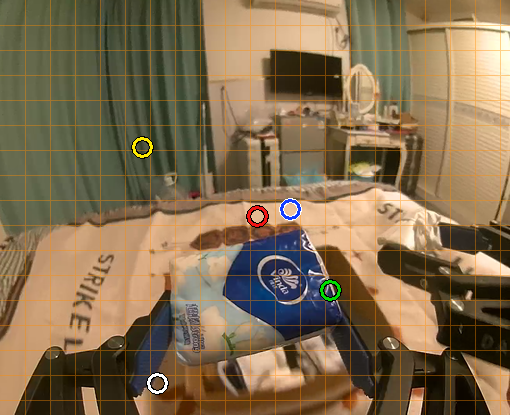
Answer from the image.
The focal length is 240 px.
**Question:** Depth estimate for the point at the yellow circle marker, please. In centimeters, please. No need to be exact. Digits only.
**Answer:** 205

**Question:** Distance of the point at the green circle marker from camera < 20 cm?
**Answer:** yes

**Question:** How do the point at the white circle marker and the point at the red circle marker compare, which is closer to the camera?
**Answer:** point at the white circle marker

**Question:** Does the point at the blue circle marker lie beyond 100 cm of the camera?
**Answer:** no

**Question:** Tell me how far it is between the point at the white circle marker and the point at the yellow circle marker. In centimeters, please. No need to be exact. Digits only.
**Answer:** 219

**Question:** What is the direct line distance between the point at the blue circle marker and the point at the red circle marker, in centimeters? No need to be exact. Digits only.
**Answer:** 10

